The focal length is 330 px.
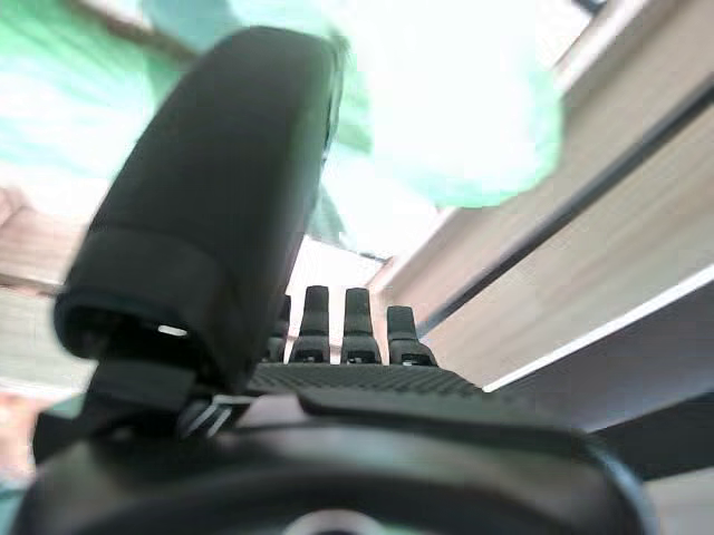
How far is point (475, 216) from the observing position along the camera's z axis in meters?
0.255

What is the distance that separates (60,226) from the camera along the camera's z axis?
27.2 cm

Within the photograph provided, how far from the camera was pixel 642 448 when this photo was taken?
177 mm

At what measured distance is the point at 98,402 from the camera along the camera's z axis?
47 millimetres

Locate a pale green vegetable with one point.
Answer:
[446, 100]

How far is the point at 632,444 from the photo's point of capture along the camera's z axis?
0.181 metres

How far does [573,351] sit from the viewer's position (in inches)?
7.45

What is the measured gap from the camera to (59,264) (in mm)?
259

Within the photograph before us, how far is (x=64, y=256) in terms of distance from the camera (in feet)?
0.866
